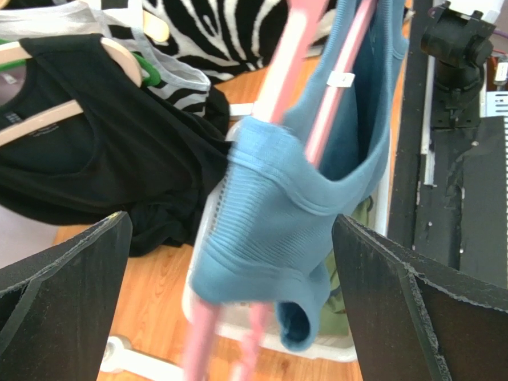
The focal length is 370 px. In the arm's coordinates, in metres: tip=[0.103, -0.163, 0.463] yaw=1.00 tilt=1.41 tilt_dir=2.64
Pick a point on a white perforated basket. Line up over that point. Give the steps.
White perforated basket: pixel (333, 348)
Spot straight below the gripper: (231, 226)
Offset right in the image ≈ -0.027 m (measured parallel to the ground, though from here the point appears right of the landing spot)
Offset up in the image ≈ -0.014 m
Image right, in the arm's axes = (cos(yaw), sin(yaw)) = (cos(1.00), sin(1.00)) = (0.540, 0.841)
Image up, in the arm's axes = (-sin(yaw), cos(yaw)) = (-0.841, 0.540)
Move = offset right × image right + offset up × image up = -0.027 × (0.540, 0.841) + (-0.014) × (-0.841, 0.540) = (-0.003, -0.030) m
Goal = tip + move = (0.103, -0.163) + (-0.003, -0.030) = (0.100, -0.193) m
Distance to move = √((-0.003)² + (-0.030)²) = 0.030 m
Lined up before moving (within 0.02 m)? 0.030 ≥ 0.02, so no
